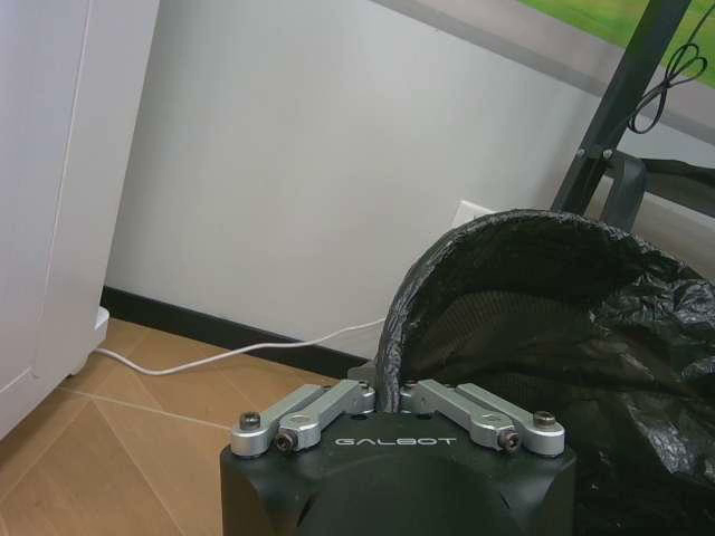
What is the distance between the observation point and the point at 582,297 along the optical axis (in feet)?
0.906

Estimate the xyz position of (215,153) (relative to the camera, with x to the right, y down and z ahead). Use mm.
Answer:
(-256, -215, 784)

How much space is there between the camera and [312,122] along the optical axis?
780 mm

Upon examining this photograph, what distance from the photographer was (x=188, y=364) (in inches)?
31.02

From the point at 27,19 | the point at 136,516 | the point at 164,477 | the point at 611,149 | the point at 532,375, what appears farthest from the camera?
the point at 611,149

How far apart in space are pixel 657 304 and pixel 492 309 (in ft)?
0.309

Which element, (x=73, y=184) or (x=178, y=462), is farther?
(x=178, y=462)

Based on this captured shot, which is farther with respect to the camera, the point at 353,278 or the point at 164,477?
the point at 353,278

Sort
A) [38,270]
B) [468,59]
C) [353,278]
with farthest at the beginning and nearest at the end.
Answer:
[353,278], [468,59], [38,270]

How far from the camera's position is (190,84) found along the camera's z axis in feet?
2.446

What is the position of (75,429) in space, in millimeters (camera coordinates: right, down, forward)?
(-376, 207, 581)

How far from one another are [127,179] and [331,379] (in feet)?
1.788

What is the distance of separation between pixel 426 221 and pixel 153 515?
631mm

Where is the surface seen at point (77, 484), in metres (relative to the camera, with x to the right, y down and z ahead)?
(-0.329, 0.246, 0.512)

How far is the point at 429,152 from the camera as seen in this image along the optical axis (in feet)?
2.663

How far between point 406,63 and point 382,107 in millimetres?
84

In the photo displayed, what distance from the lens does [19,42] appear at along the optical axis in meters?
0.314

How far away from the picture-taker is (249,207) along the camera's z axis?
0.818 meters

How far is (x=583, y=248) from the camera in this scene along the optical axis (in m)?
0.258

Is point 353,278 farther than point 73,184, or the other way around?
point 353,278

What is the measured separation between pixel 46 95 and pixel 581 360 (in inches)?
17.87

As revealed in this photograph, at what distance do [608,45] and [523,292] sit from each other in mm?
734

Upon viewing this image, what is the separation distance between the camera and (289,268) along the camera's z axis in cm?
86.0
